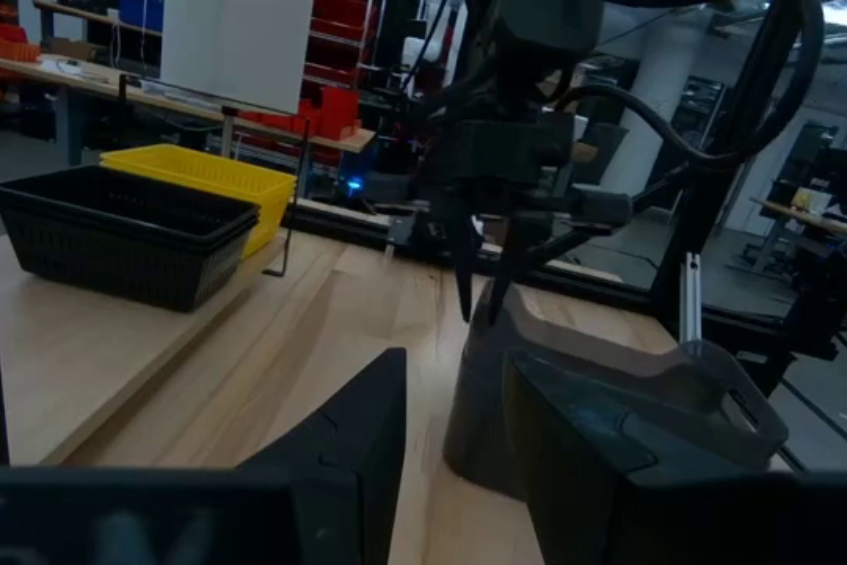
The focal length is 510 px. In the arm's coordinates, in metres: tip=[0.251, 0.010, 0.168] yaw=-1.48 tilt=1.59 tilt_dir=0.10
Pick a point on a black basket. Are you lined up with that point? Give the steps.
Black basket: at (121, 234)
Spot straight below the gripper: below the image
Error right in the image ≈ -0.202 m
Error up in the image ≈ 0.235 m
Image right, in the arm's axes = (cos(yaw), sin(yaw)) = (cos(-1.48), sin(-1.48)) = (0.091, -0.996)
Image up, in the arm's axes = (-sin(yaw), cos(yaw)) = (0.996, 0.091)
Move = error right × image right + error up × image up = -0.202 × (0.091, -0.996) + 0.235 × (0.996, 0.091) = (0.216, 0.223) m
Target = tip + move = (0.251, 0.010) + (0.216, 0.223) = (0.467, 0.233) m
Distance to move = √(0.216² + 0.223²) = 0.310 m
Lined up (within 0.02 m)? 0.310 ≥ 0.02, so no
